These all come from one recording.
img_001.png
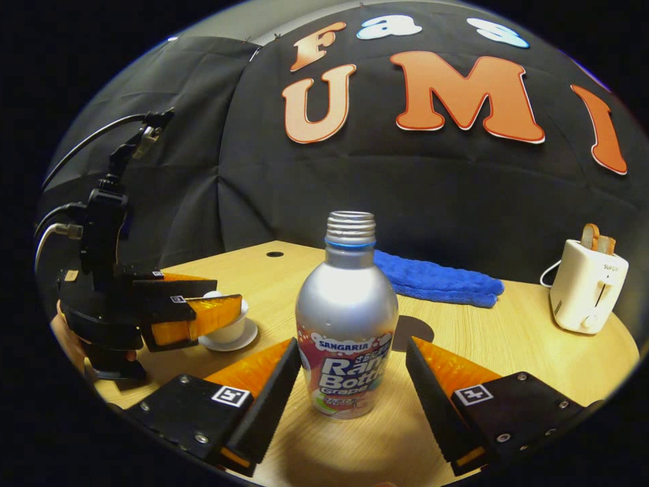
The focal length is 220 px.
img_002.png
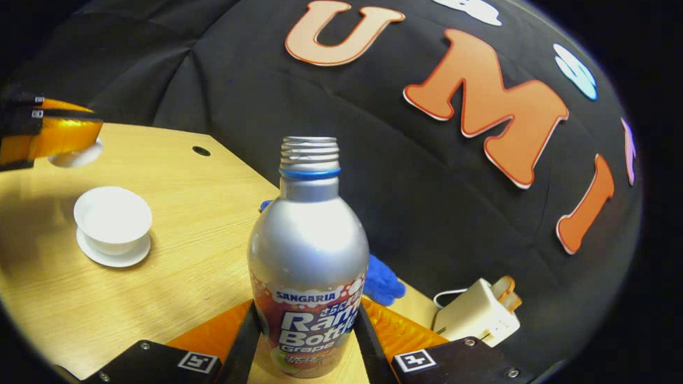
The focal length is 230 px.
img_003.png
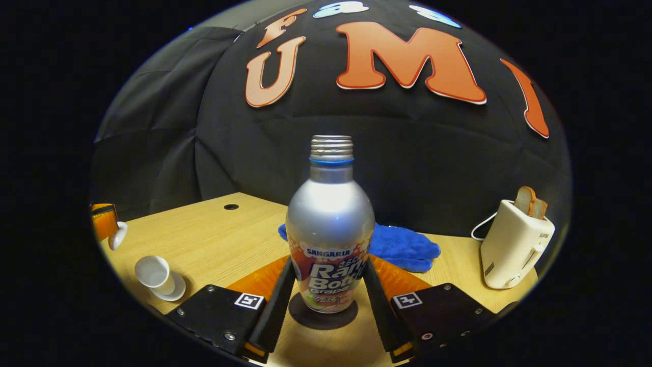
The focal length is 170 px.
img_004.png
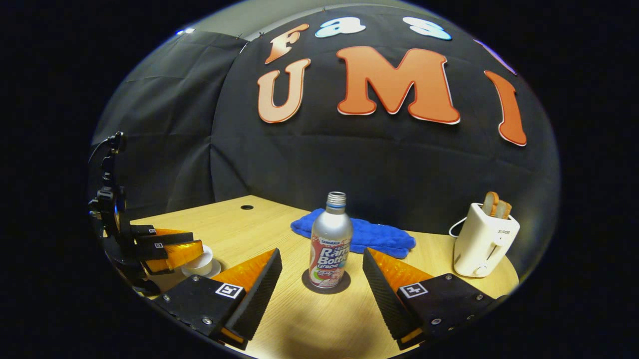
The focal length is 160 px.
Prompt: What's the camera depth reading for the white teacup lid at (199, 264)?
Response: 183 mm.

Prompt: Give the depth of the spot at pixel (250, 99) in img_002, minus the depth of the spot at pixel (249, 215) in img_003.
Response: 141 mm.

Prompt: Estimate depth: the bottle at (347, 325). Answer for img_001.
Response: 102 mm.

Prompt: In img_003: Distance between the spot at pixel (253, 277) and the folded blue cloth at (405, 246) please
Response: 329 mm.

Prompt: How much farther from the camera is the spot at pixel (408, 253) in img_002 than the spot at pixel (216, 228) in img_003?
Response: 174 mm.

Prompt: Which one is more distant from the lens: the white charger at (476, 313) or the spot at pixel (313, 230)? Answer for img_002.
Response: The white charger at (476, 313).

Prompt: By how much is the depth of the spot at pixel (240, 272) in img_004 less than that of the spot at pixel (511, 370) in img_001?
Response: 69 mm.

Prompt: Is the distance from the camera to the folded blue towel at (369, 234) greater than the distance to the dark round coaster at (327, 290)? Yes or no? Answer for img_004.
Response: Yes.

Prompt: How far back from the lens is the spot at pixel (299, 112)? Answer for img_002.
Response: 553 mm.

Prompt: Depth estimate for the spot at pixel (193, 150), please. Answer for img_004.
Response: 708 mm.

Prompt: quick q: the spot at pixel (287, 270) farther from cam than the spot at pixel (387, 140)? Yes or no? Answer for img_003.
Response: No.

